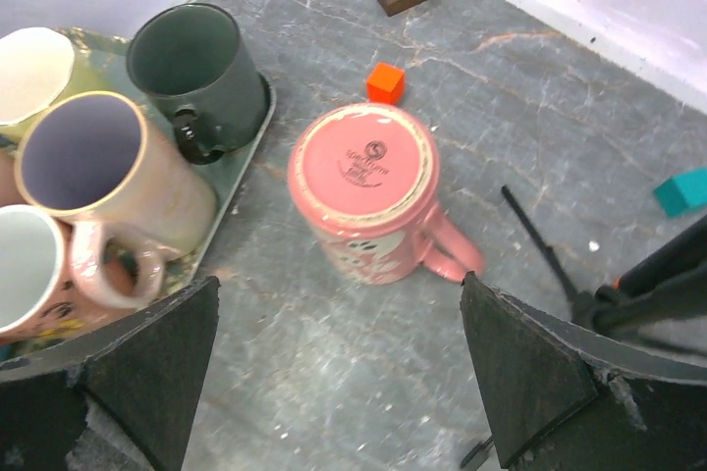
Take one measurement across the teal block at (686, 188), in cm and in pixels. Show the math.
Actual span ≈ 2.7 cm
Edges: (680, 174), (695, 209)
Apparent span = √((695 − 680)² + (209 − 174)²) = 38 px
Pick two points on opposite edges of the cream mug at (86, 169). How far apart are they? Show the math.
Actual span ≈ 12.5 cm
Edges: (41, 116), (164, 261)
Apparent span = √((164 − 41)² + (261 − 116)²) = 190 px
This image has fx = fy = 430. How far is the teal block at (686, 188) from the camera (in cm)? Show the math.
Distance = focal length × actual span / apparent span = 430 × 2.7 / 38 = 30.6 cm
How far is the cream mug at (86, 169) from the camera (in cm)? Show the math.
Distance = focal length × actual span / apparent span = 430 × 12.5 / 190 = 28.3 cm
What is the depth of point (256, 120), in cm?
36.9
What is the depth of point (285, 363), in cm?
31.9
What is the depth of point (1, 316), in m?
0.268
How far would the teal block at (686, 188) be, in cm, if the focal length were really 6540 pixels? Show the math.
Distance = focal length × actual span / apparent span = 6540 × 2.7 / 38 = 464.7 cm
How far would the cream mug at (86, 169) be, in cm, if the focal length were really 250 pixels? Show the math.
Distance = focal length × actual span / apparent span = 250 × 12.5 / 190 = 16.4 cm
